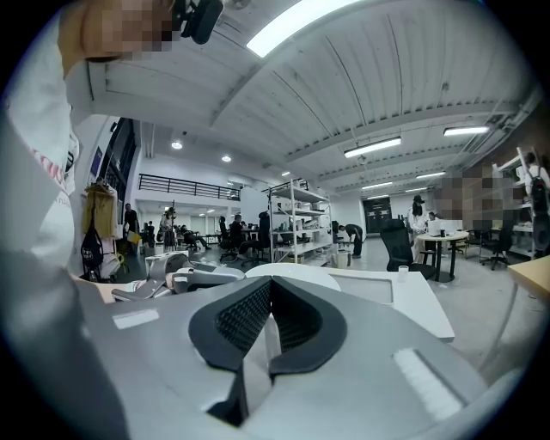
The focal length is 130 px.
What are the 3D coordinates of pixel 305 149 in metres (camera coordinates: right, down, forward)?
(0.535, -1.203, 2.162)

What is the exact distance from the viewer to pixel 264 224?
2.254 m

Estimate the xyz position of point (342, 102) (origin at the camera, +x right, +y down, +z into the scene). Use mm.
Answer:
(797, -1365, 1153)

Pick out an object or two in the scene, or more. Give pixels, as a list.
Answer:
- plate [296,274]

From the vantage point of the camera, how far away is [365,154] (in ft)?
7.390

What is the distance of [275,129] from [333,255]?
2.543 meters

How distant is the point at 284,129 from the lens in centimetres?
171.9

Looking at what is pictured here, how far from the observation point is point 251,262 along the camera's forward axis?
7.432ft

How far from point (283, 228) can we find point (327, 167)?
2095mm

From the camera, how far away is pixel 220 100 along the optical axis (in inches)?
43.93

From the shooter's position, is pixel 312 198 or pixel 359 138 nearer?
pixel 359 138

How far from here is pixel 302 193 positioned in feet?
7.282

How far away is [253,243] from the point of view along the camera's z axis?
2254 mm

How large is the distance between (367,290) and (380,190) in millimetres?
4637

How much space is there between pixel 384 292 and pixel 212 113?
7.095 ft

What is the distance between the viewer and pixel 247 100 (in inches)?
46.38

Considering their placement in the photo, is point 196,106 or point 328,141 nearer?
point 196,106

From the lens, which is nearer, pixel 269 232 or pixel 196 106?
pixel 196 106
